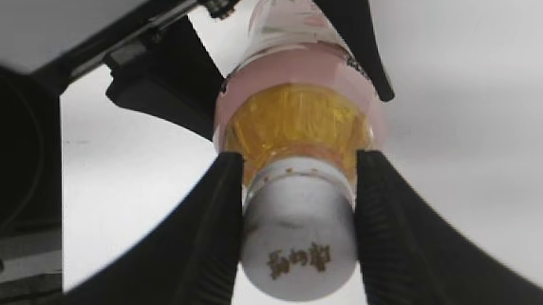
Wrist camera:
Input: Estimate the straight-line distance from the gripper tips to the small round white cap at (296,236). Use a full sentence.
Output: From the fingertips, the distance to the small round white cap at (296,236) comes to 2.1 centimeters.
